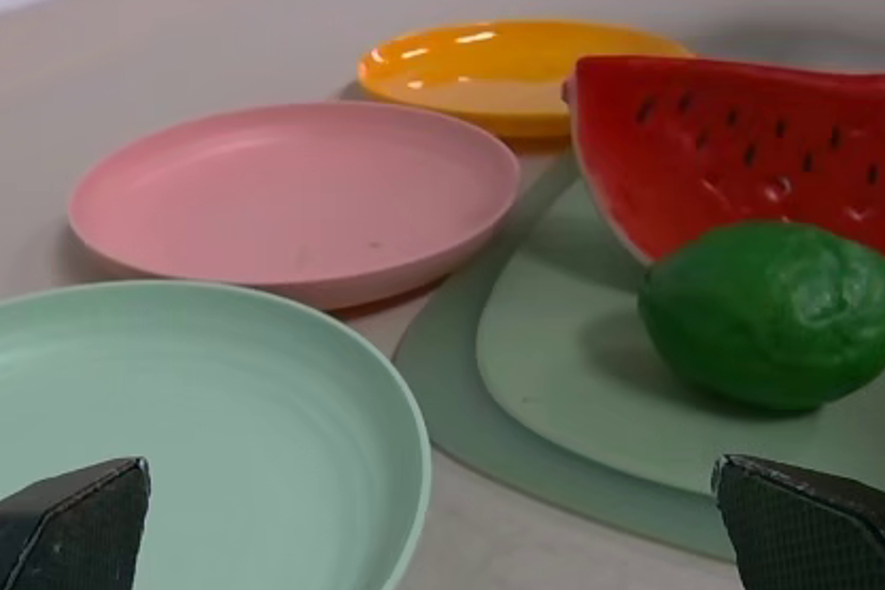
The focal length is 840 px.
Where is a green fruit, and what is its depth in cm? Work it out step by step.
Pixel: (773, 315)
Endpoints: (742, 402), (801, 225)
Apparent span = sqrt((801 - 742)**2 + (402 - 225)**2) = 187 px
Physical span ~ 5.0 cm
Depth = focal length * physical span / apparent span = 840 * 5.0 / 187 = 22.5 cm
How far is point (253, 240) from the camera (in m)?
0.346
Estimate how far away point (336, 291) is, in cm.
29.2
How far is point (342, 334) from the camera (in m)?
0.251
